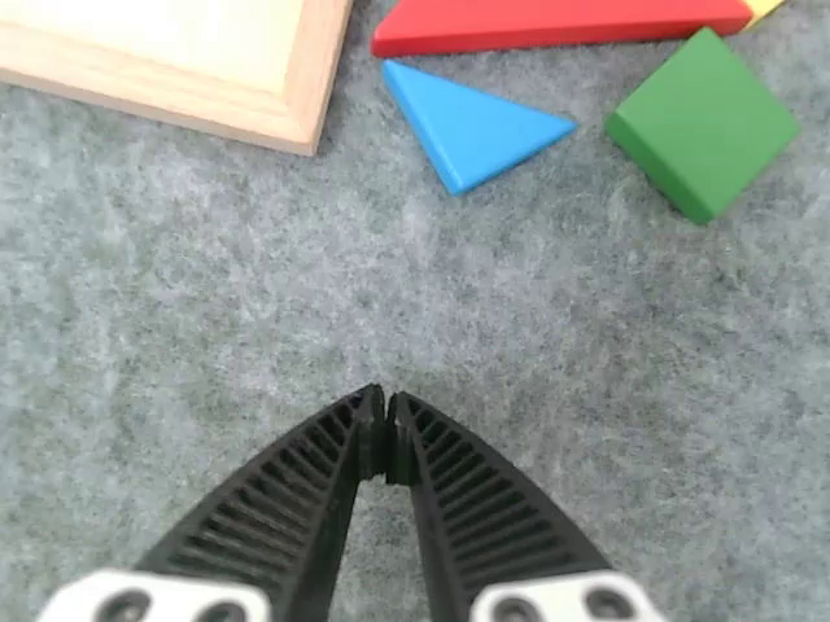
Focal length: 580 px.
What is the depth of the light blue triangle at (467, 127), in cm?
13.3
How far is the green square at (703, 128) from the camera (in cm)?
14.3
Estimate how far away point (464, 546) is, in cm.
8.5
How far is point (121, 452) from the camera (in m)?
0.129
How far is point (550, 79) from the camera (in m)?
0.150
